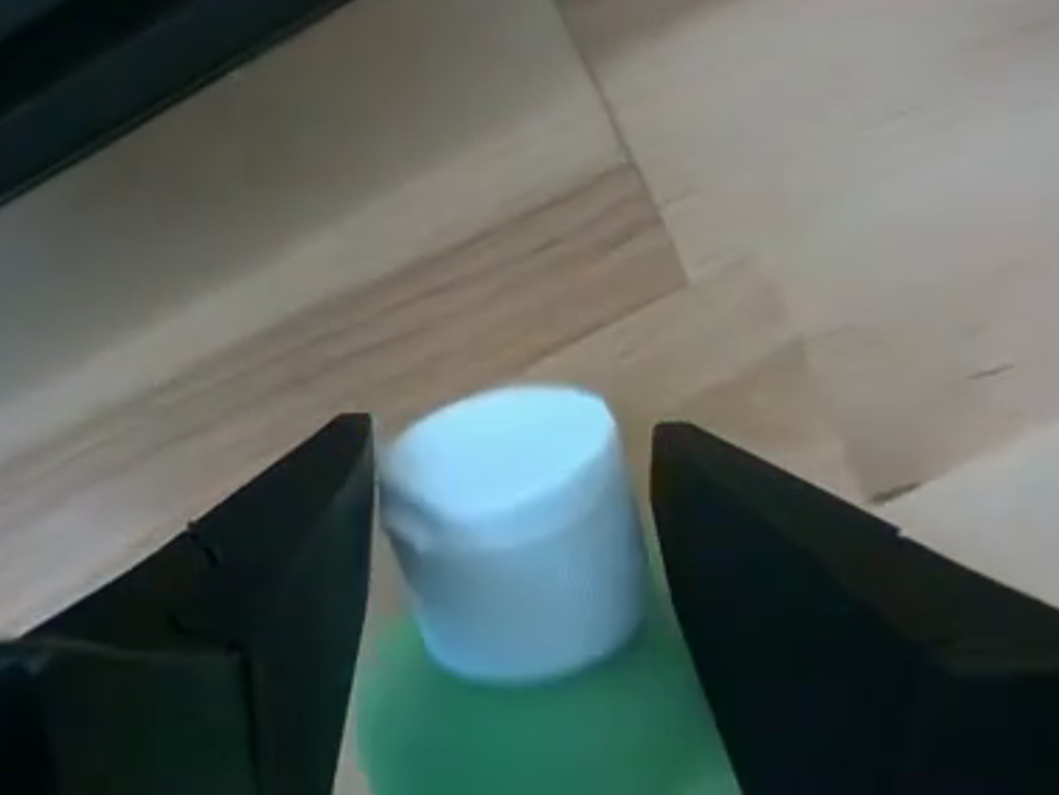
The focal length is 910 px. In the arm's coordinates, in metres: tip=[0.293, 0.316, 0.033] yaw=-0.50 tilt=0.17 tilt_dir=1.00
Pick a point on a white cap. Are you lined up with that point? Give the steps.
White cap: at (504, 521)
Going straight down, the gripper lands at: (515, 456)
Error right in the image ≈ -0.002 m
Error up in the image ≈ -0.002 m
Image right, in the arm's axes = (cos(yaw), sin(yaw)) = (cos(-0.50), sin(-0.50)) = (0.878, -0.479)
Image up, in the arm's axes = (-sin(yaw), cos(yaw)) = (0.479, 0.878)
Move = error right × image right + error up × image up = -0.002 × (0.878, -0.479) + (-0.002) × (0.479, 0.878) = (-0.003, -0.001) m
Target = tip + move = (0.293, 0.316) + (-0.003, -0.001) = (0.290, 0.315) m
Length of the move = √((-0.003)² + (-0.001)²) = 0.003 m
Lined up (within 0.02 m)? 0.003 < 0.02, so yes
